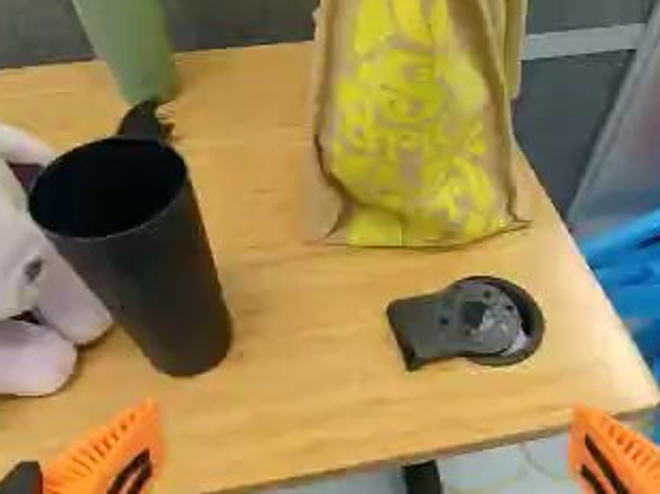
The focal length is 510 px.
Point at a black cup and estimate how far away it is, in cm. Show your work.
Pixel: (116, 204)
Endpoints: (75, 150), (230, 338)
Span in the image = √((230 − 75)² + (338 − 150)²) = 244 px
Real span ≈ 16.5 cm
Depth = focal length × real span ÷ span in the image = 510 × 16.5 ÷ 244 = 34.5 cm
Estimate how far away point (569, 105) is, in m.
0.936
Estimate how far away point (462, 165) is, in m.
0.425
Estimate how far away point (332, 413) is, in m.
0.386
